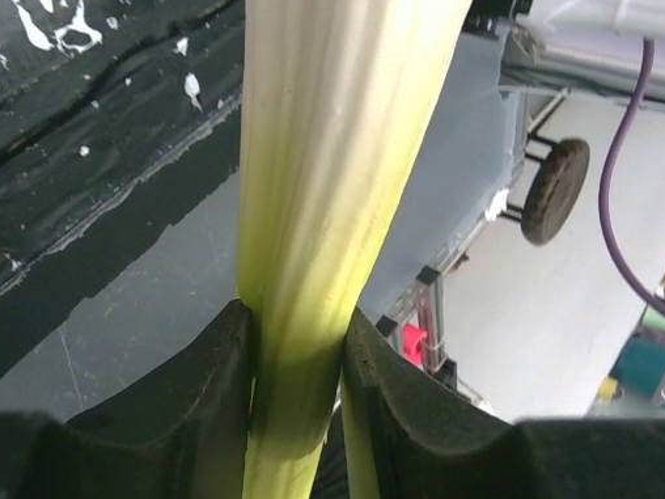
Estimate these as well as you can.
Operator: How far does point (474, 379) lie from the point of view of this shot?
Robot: The camera is 2.373 m from point (474, 379).
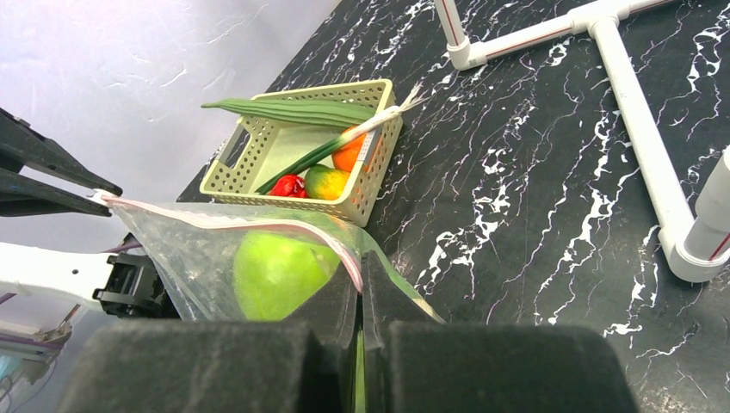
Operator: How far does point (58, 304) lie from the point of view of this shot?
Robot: The camera is 0.720 m from point (58, 304).
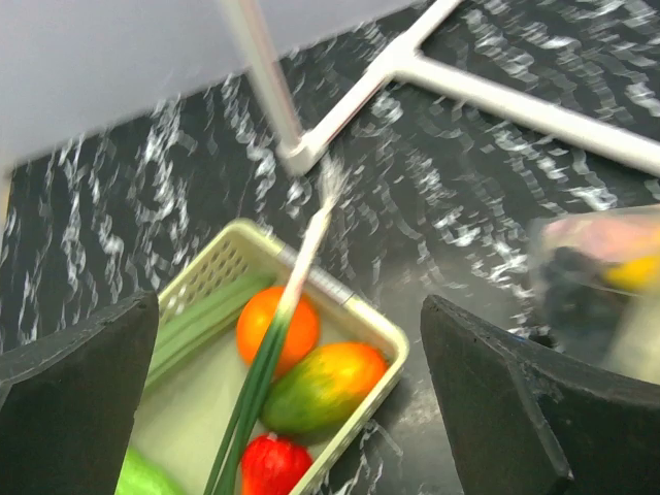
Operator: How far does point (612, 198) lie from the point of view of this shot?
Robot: The camera is 0.453 m from point (612, 198).
